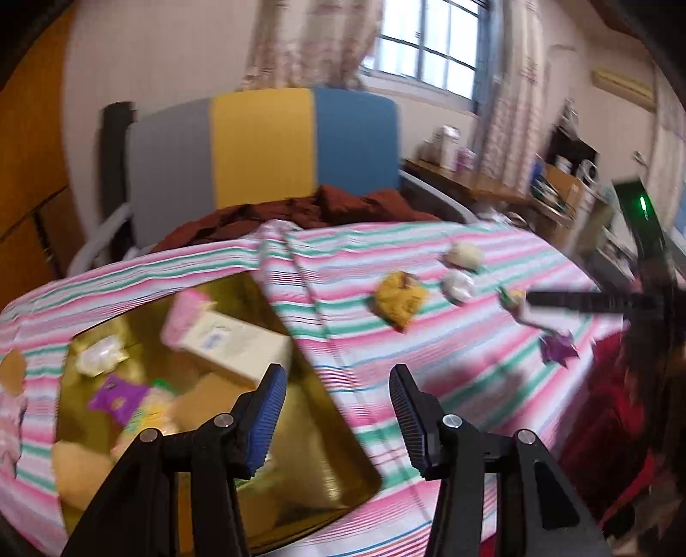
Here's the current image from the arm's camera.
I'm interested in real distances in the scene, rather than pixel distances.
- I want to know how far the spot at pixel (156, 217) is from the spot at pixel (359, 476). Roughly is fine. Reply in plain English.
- The distance from the spot at pixel (156, 217) to the spot at pixel (359, 476) is 114 centimeters.
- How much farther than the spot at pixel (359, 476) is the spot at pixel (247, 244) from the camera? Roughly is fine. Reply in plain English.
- The range offset of the spot at pixel (247, 244) beyond the spot at pixel (359, 476) is 30 centimeters.
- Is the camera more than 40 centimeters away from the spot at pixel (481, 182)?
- Yes.
